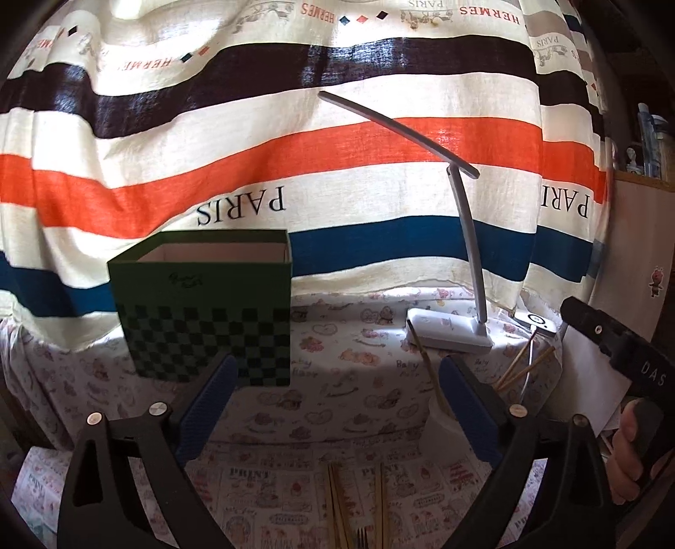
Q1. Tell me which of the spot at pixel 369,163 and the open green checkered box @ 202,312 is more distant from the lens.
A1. The spot at pixel 369,163, it's more distant.

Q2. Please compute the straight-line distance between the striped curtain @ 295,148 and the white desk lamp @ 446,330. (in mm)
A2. 324mm

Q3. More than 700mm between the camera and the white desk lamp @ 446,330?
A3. No.

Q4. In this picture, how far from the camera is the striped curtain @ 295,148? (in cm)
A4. It's 31.3cm away.

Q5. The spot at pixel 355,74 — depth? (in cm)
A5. Approximately 26.8cm.

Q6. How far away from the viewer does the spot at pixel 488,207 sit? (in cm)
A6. It's roughly 28.1cm from the lens.

